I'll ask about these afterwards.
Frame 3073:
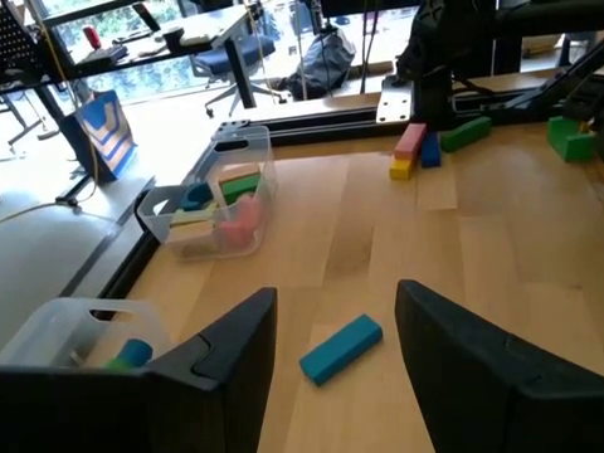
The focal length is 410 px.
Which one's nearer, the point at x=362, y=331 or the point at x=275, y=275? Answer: the point at x=362, y=331
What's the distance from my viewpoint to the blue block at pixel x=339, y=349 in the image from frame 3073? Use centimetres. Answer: 35.3 cm
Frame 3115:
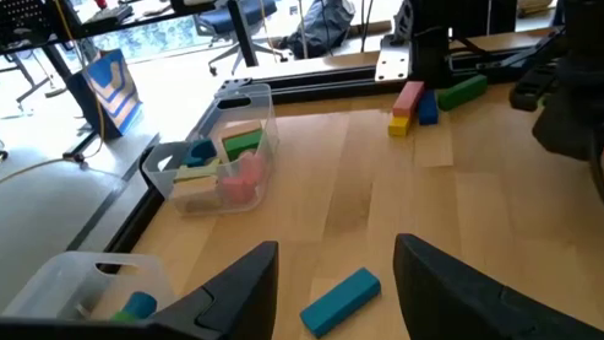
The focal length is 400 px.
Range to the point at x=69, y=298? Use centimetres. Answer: 38.8 cm
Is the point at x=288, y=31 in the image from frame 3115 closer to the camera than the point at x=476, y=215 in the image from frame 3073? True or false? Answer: false
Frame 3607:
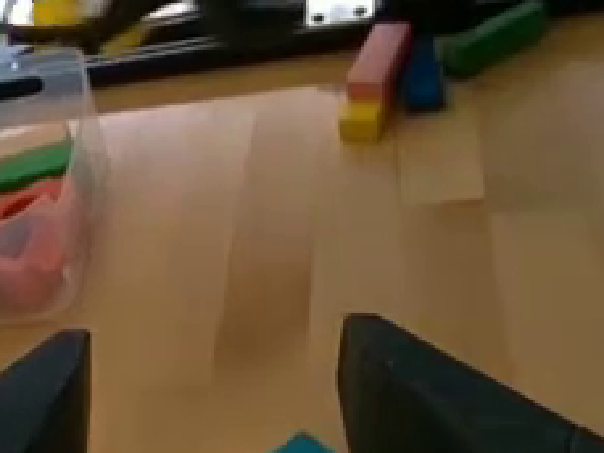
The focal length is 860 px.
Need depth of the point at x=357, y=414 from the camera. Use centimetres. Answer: 10.1 cm
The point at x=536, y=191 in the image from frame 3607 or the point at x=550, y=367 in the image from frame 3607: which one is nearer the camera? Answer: the point at x=550, y=367 in the image from frame 3607
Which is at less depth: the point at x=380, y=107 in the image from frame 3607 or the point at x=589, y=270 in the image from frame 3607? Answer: the point at x=589, y=270 in the image from frame 3607
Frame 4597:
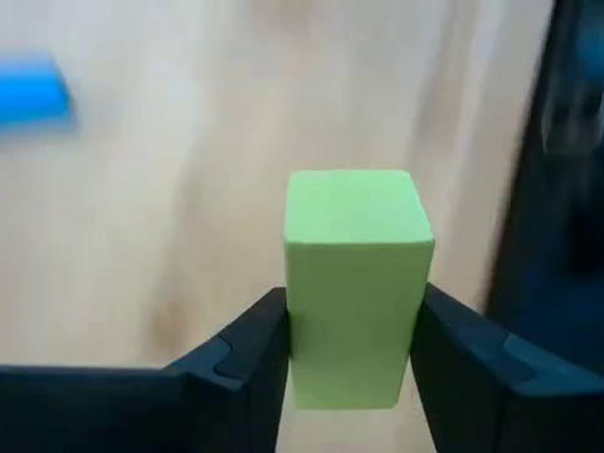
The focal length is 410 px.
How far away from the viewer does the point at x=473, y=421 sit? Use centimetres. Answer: 6.8 cm
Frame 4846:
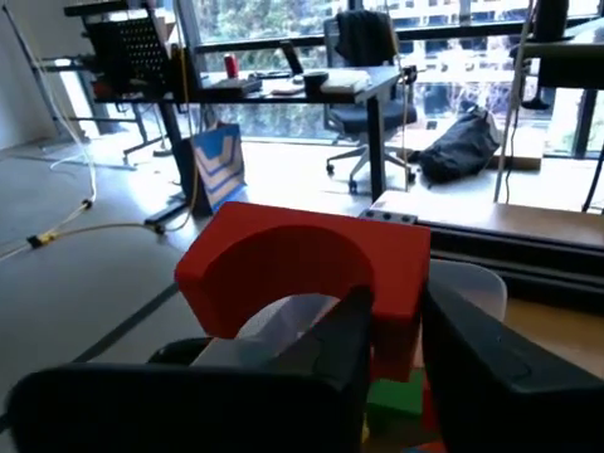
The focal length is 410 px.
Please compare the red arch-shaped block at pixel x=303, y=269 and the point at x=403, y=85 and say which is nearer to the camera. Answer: the red arch-shaped block at pixel x=303, y=269
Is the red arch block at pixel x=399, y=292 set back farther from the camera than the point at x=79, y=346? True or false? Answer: false
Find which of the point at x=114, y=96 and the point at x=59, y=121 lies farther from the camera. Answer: the point at x=59, y=121
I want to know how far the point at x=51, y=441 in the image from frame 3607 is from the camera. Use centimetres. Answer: 7.2 cm
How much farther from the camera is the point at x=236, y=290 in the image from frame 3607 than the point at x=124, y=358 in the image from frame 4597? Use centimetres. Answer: 24.2 cm
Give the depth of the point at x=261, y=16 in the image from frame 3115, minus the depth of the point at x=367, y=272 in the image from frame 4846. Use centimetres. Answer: 261.2 cm
